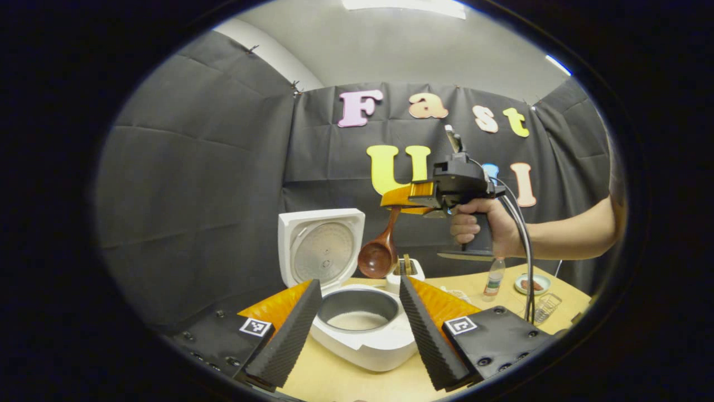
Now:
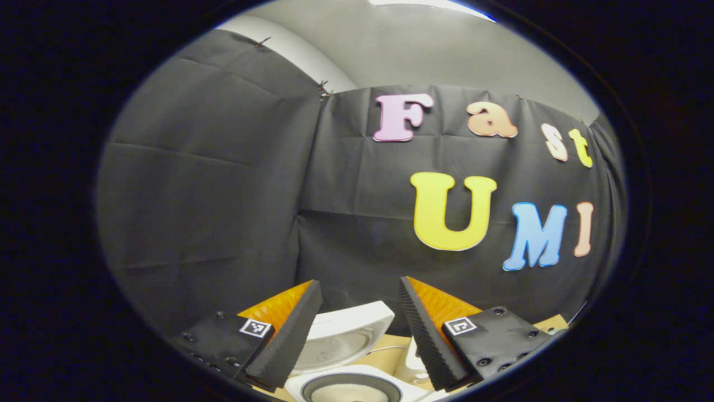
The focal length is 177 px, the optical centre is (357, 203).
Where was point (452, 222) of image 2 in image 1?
[399, 178]
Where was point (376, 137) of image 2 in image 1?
[340, 124]
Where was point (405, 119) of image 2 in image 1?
[361, 110]
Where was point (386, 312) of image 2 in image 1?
[360, 211]
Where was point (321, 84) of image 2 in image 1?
[294, 83]
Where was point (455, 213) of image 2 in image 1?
[401, 171]
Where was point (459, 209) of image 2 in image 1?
[404, 168]
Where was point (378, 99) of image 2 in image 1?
[341, 96]
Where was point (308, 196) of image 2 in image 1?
[290, 171]
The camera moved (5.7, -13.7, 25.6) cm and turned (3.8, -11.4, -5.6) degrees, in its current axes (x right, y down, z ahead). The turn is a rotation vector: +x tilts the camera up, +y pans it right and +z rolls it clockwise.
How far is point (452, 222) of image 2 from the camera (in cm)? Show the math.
In image 1: (399, 178)
Lens distortion: too large to triangulate
Depth by eye: about 59.5 cm
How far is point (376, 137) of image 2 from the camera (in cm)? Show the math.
In image 1: (340, 124)
Lens distortion: too large to triangulate
Depth by eye: about 74.4 cm
